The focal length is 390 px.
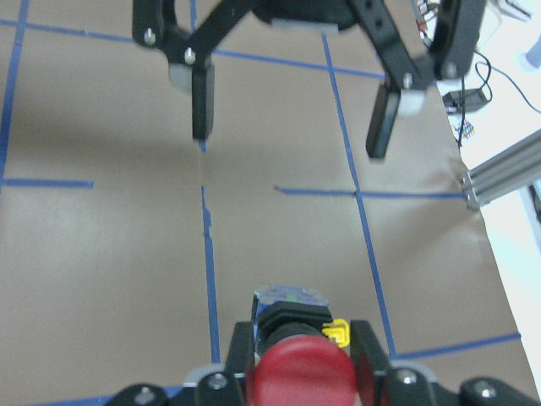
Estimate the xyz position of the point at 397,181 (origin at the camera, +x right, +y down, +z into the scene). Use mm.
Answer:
(202, -35, 634)

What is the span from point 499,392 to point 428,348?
0.491 m

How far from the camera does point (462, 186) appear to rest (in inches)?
26.58

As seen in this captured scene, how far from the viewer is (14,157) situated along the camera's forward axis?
460mm

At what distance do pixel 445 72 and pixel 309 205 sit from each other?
0.401 meters

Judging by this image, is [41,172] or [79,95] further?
[79,95]

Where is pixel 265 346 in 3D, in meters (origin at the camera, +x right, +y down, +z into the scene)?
(-0.003, 0.057, 0.157)

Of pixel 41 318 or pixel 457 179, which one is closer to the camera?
pixel 41 318

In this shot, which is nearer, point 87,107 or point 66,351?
point 66,351

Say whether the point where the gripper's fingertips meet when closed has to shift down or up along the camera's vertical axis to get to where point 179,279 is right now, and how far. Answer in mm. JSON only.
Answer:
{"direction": "down", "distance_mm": 34}

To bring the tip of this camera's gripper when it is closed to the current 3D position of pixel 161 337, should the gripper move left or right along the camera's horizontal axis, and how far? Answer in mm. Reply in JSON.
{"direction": "left", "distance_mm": 135}

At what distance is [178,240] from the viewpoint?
48.6cm

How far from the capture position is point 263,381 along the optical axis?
0.440ft

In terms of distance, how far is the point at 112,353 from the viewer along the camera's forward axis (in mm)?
419

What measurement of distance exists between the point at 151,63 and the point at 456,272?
0.551 meters

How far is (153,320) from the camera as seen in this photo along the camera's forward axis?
0.444 m

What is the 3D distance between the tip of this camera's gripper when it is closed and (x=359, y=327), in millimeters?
26

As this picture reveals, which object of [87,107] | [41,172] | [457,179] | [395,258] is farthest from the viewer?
[457,179]

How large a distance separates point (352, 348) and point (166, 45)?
0.156 m

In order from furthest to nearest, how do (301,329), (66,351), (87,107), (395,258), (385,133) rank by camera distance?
1. (395,258)
2. (87,107)
3. (66,351)
4. (385,133)
5. (301,329)

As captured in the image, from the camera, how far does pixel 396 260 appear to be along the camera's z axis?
577 millimetres

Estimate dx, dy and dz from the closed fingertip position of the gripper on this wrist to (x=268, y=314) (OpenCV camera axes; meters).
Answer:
(-0.013, -0.009, 0.013)

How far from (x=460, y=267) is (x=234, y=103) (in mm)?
428

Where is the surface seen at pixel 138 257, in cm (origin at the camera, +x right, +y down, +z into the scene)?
(-15.8, 6.4, 46.4)

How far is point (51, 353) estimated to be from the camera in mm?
402

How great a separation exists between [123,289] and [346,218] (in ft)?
1.032

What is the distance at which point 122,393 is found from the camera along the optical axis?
0.351 feet
